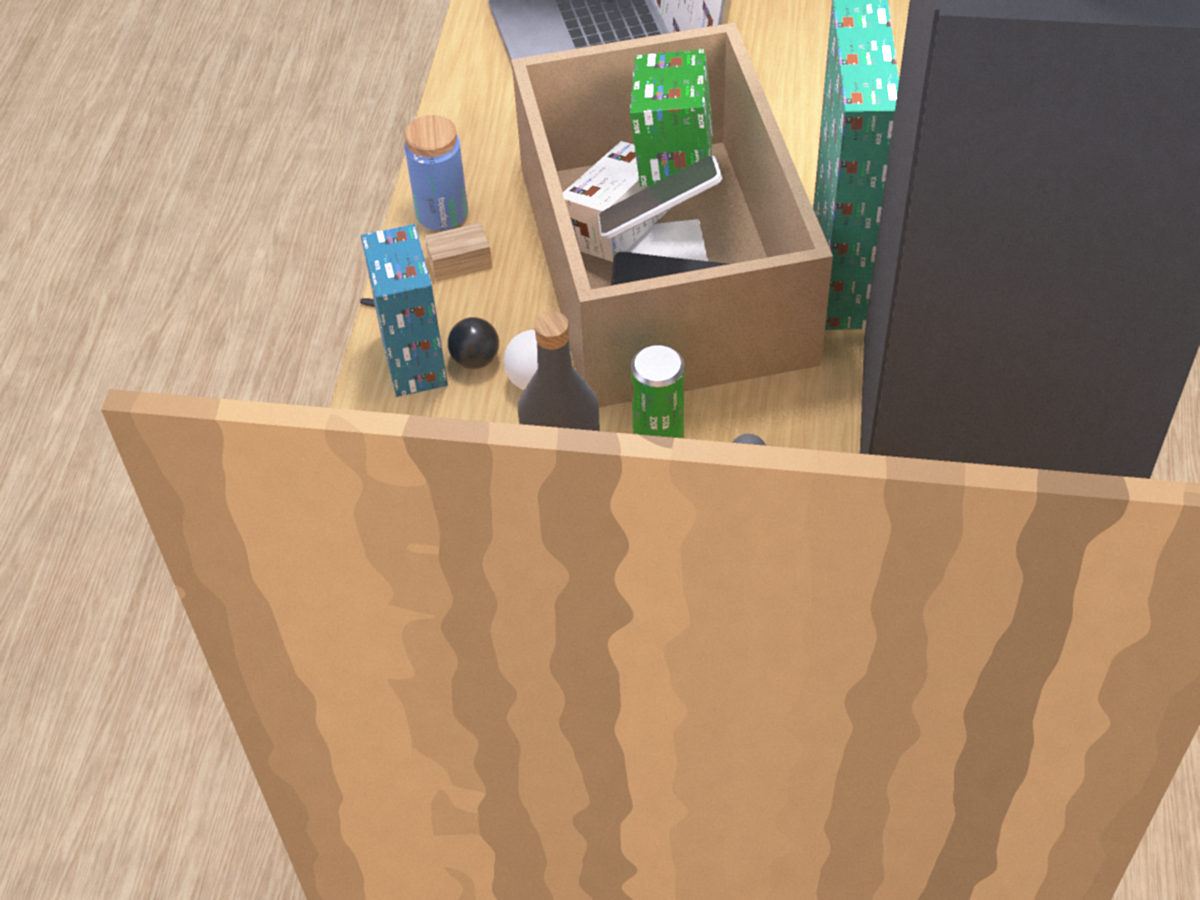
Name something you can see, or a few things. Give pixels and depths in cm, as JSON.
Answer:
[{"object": "ball", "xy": [473, 343], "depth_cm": 182.6}, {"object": "phone", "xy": [659, 197], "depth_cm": 180.7}]

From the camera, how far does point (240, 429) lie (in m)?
1.26

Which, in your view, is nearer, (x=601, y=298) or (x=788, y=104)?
(x=601, y=298)

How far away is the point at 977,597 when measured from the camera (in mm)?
1299

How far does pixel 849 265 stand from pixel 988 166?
497 mm

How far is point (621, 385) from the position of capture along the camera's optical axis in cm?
180.9

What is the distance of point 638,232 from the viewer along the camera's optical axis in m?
1.93

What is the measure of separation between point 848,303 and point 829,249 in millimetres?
137

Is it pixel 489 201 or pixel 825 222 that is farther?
pixel 489 201

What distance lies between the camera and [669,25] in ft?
7.12

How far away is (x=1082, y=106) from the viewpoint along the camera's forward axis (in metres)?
1.25

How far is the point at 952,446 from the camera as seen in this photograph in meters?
1.58

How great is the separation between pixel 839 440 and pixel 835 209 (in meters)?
0.24

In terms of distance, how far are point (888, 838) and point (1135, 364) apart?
20.25 inches

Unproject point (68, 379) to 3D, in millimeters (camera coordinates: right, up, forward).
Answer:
(-890, 118, 2861)

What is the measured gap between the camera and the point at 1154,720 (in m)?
1.41

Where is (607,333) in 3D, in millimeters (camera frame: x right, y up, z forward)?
(8, 119, 1739)

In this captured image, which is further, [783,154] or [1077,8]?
[783,154]
